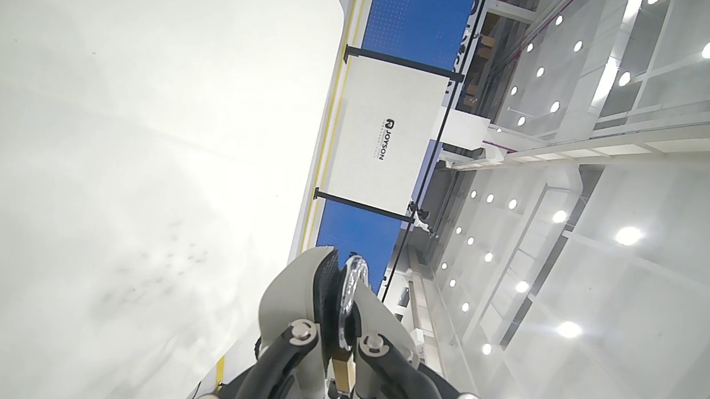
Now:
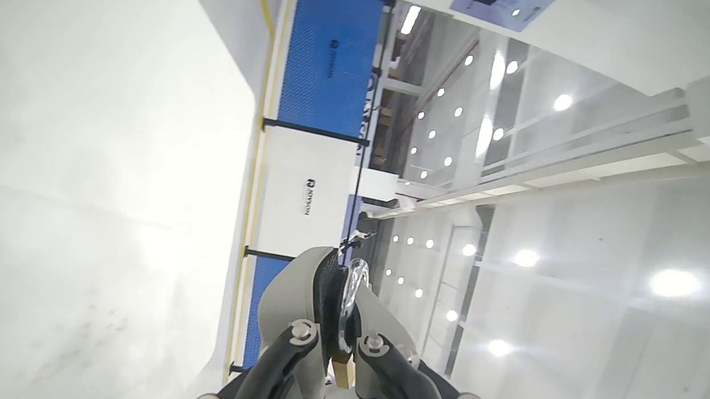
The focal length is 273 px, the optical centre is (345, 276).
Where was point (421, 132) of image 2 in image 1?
[527, 69]
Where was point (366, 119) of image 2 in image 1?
[463, 49]
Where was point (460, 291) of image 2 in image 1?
[538, 262]
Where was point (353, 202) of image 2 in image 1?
[433, 148]
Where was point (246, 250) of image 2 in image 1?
[316, 193]
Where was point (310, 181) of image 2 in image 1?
[388, 121]
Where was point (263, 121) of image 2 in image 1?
[346, 50]
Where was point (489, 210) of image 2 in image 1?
[595, 171]
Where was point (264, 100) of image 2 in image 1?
[350, 25]
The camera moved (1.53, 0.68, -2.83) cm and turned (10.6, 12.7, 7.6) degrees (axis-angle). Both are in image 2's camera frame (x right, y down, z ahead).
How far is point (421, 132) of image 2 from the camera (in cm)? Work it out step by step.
Same point in image 1: (527, 69)
Lens distortion: too large to triangulate
Estimated depth ≈ 1085.7 cm
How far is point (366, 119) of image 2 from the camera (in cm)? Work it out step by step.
Same point in image 1: (463, 49)
Lens distortion: too large to triangulate
Estimated depth ≈ 290.6 cm
